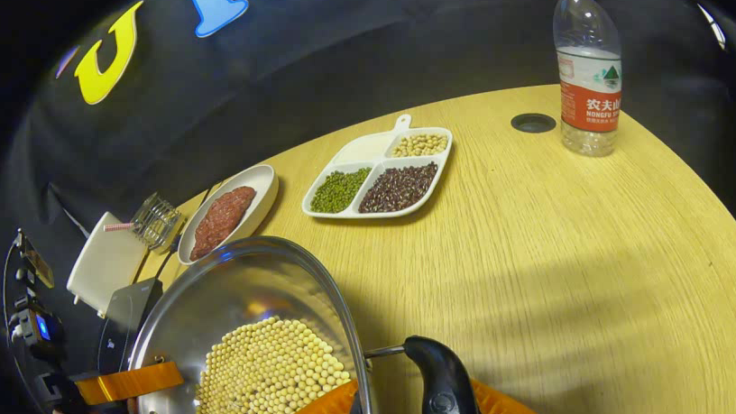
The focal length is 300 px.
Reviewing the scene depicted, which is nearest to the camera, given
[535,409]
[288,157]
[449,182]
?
[535,409]

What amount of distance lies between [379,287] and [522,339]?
4.49 inches

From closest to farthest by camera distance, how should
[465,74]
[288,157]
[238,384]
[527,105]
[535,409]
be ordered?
[535,409]
[238,384]
[527,105]
[465,74]
[288,157]

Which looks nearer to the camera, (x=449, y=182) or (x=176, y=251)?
(x=449, y=182)

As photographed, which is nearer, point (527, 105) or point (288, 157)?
point (527, 105)

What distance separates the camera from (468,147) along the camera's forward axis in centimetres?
30.8

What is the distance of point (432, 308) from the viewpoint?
0.176m

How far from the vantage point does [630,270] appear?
126mm

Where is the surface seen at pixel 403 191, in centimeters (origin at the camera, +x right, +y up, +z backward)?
(3.3, 1.7, -26.8)

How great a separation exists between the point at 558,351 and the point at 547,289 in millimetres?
46

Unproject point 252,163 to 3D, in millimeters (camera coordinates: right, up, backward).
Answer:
(-256, 116, -599)

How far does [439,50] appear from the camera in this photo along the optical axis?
395 mm

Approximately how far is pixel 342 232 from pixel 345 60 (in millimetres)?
344

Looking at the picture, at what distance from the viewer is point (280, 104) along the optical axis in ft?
1.636

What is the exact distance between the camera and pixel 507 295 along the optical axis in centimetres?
15.9

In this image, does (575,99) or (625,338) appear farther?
(575,99)

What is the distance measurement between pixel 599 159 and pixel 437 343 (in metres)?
0.255

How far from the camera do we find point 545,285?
151 mm

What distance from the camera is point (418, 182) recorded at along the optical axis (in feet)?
0.893

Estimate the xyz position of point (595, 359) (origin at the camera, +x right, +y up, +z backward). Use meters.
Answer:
(0.123, -0.090, -0.100)

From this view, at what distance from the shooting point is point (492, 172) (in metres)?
0.258

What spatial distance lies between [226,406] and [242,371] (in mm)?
41

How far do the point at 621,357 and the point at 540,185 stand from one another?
0.566ft
